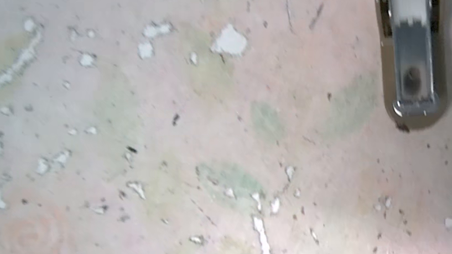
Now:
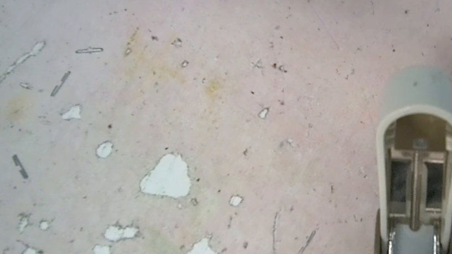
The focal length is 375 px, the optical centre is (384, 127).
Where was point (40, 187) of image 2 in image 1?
[78, 3]
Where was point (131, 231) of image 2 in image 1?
[165, 27]
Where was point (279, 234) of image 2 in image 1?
[292, 11]
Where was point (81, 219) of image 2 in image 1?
[121, 24]
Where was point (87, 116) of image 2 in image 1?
out of view
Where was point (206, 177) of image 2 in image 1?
out of view
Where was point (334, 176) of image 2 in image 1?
out of view
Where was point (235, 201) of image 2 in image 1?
out of view
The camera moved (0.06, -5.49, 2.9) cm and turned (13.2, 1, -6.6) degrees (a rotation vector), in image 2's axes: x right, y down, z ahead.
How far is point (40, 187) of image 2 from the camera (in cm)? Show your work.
In image 1: (78, 3)
Lens distortion: small, but non-square pixels can throw off triangulation
Depth ≈ 15.9 cm
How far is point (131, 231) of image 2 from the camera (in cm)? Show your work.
In image 1: (165, 27)
Lens distortion: small, but non-square pixels can throw off triangulation
Depth ≈ 15.4 cm
